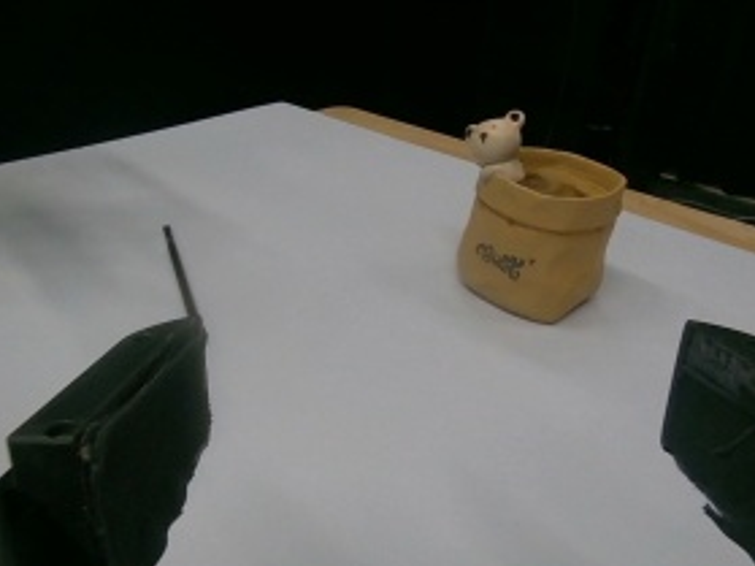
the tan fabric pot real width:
3.0 inches
